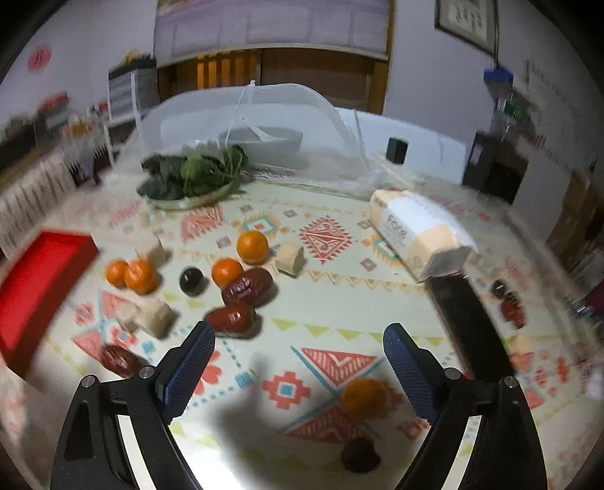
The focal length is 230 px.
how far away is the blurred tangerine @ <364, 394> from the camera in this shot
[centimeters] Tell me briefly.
Approximately 13.4 cm.
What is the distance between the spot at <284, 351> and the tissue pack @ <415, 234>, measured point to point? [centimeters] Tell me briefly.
About 19.1 cm apart.
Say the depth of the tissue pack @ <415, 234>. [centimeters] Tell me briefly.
Somewhere near 24.3 cm.
